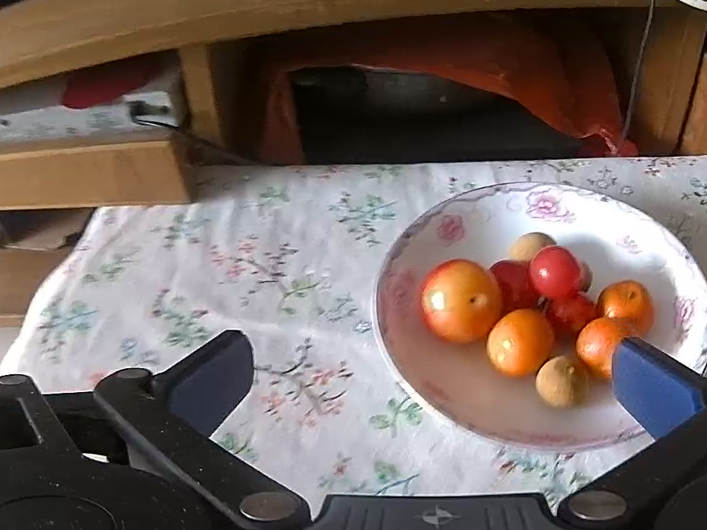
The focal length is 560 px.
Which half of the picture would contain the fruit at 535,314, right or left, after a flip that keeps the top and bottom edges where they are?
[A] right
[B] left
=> B
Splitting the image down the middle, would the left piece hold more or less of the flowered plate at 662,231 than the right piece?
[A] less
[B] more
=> A
